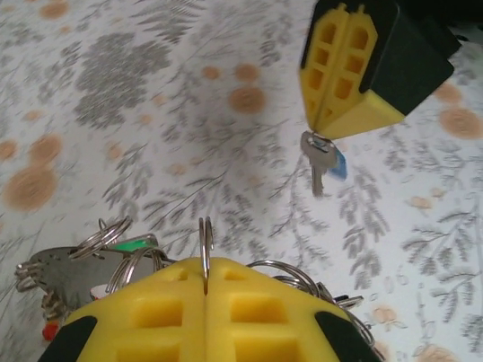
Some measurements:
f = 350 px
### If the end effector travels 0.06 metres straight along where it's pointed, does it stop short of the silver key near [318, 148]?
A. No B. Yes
B

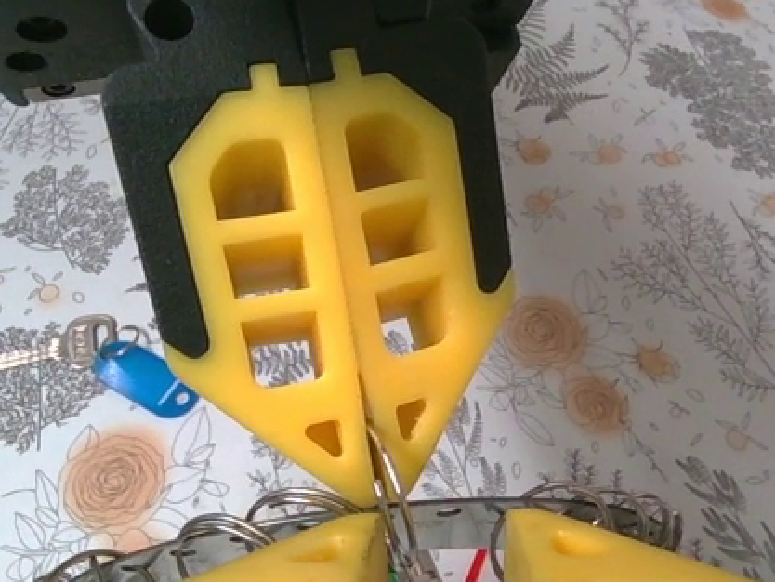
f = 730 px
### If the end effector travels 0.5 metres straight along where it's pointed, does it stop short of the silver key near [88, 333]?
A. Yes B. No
B

